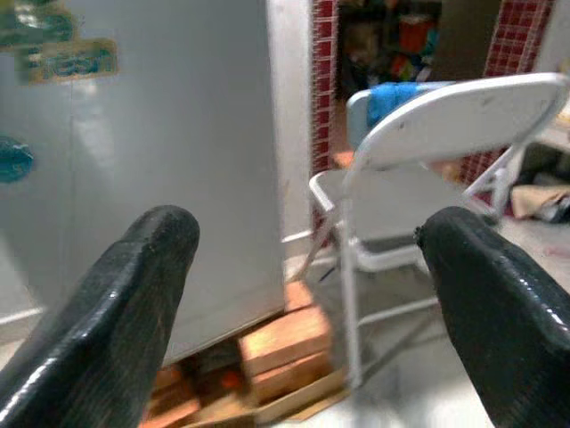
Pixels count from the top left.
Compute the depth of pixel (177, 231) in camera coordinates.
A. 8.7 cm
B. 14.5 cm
A
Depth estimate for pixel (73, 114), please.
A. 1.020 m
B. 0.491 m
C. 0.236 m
B
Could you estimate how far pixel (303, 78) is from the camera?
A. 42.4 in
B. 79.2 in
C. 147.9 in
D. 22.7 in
A
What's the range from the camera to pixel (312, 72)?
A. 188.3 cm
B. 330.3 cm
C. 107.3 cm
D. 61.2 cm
C
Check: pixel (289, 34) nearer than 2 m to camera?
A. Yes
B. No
A
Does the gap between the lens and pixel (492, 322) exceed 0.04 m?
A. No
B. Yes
B
